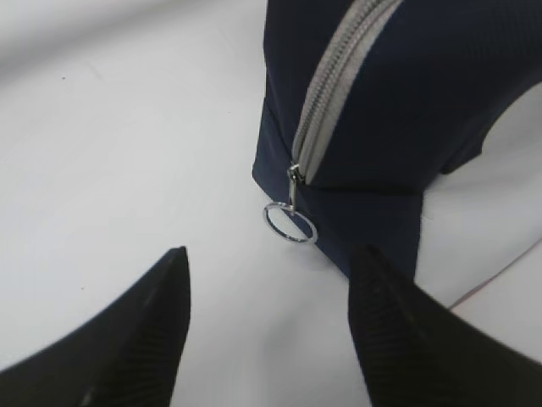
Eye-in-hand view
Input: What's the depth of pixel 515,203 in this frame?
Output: Pixel 515,203 sits about 28.6 centimetres away.
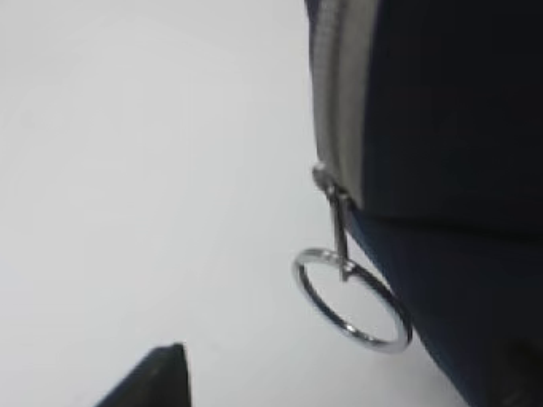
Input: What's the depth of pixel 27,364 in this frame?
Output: Pixel 27,364 sits about 25.0 centimetres away.
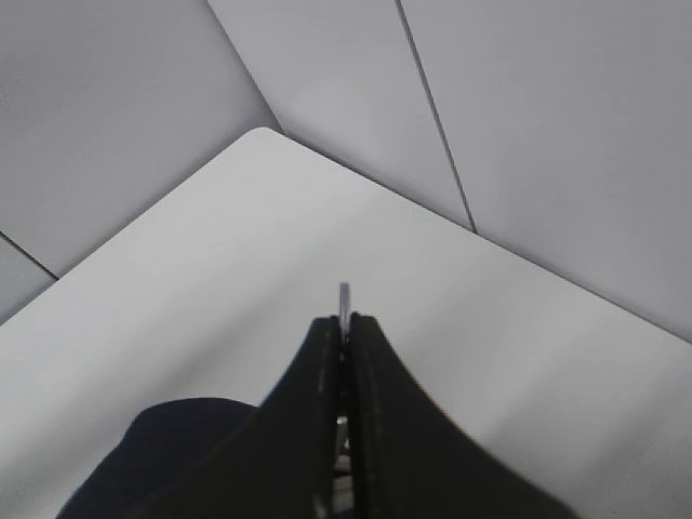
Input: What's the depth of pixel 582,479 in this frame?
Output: Pixel 582,479 sits about 29.4 centimetres away.
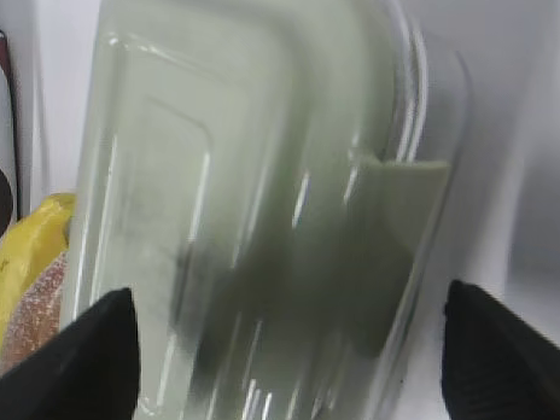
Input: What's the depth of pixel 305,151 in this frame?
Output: Pixel 305,151 sits about 10.1 centimetres away.
